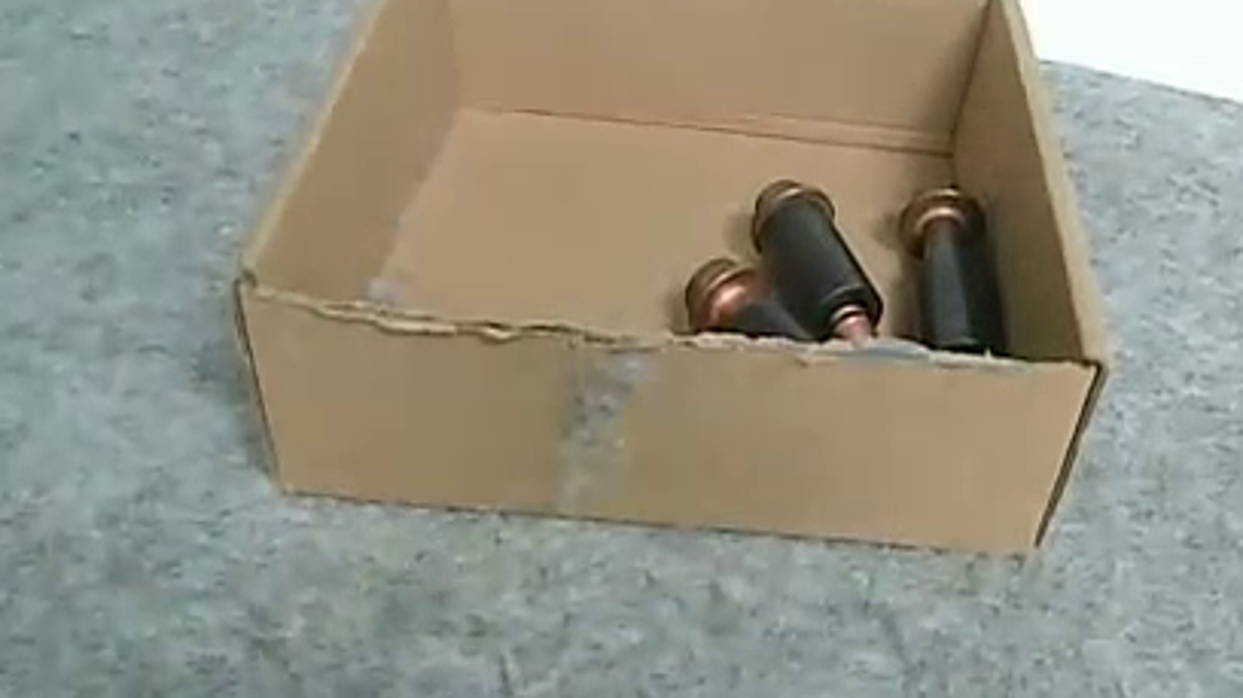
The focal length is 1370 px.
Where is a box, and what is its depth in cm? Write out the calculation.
Pixel: (659, 422)
Edge pixels: (273, 202), (1089, 270)
Apparent size = √((1089 − 273)² + (270 − 202)²) = 819 px
True size ≈ 15.0 cm
Distance from the camera = focal length × true size ÷ apparent size = 1370 × 15.0 ÷ 819 = 25.1 cm
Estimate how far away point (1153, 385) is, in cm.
31.9
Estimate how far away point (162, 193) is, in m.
0.329
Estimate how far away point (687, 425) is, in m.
0.246
